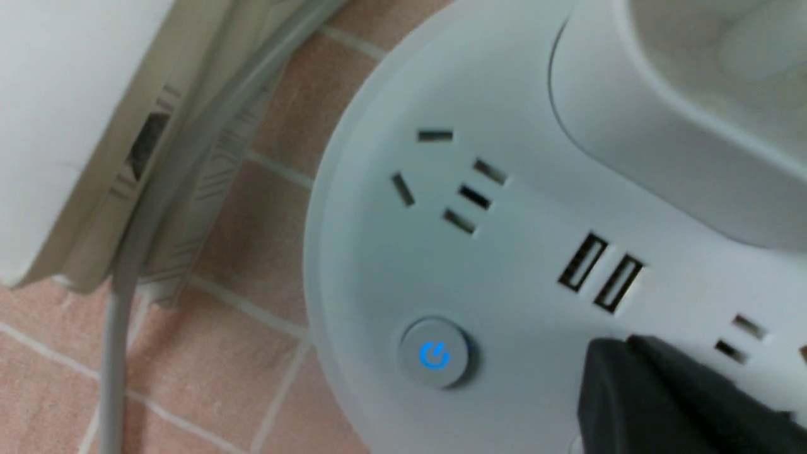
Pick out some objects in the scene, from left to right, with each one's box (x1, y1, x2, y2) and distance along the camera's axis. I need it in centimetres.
grey cable: [99, 0, 348, 454]; 14.9 cm
round white power strip: [305, 0, 807, 454]; 12.5 cm

